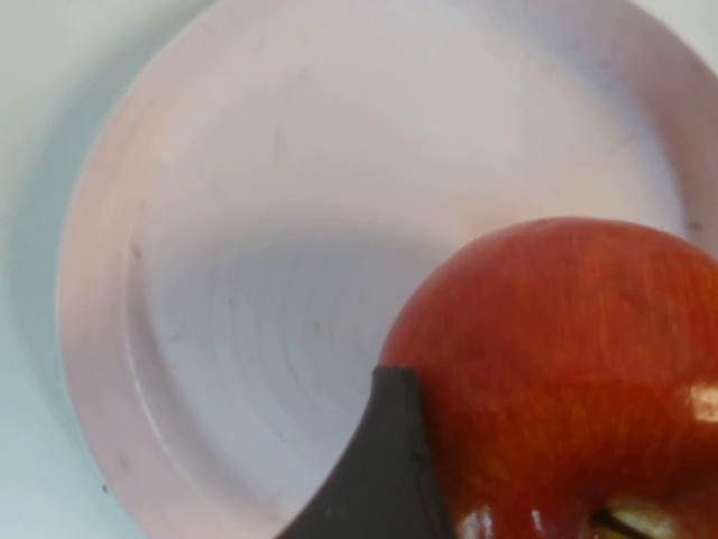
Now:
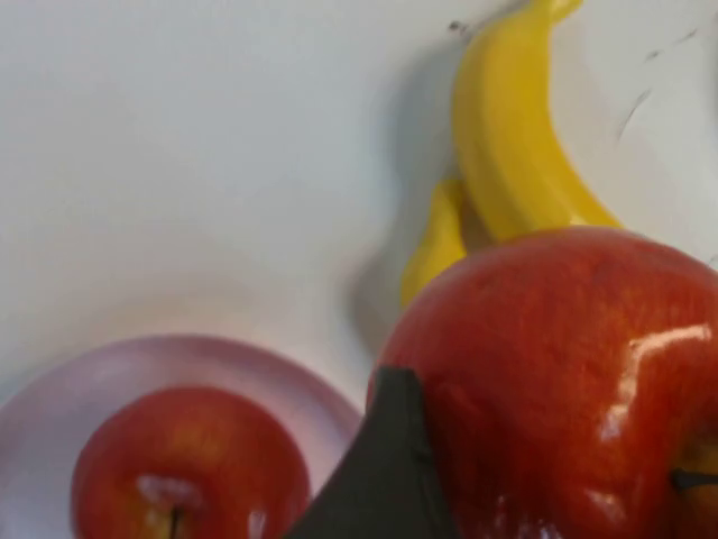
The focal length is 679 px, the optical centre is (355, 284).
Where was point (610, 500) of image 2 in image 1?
moved
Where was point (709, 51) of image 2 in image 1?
out of view
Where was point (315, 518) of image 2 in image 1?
on the gripper
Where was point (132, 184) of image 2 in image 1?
out of view
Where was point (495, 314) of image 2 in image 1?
moved
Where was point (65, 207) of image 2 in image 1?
out of view
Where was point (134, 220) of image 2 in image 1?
out of view
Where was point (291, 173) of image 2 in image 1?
out of view
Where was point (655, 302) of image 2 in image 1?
moved
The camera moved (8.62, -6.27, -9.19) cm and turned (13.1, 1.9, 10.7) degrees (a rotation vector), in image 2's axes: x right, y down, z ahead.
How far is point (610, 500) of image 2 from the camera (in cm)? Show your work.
Match in image 1: it moved, so can't triangulate
Depth ≈ 8.6 cm
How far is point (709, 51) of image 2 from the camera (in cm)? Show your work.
Match in image 1: out of view, so can't triangulate
Depth ≈ 28.1 cm
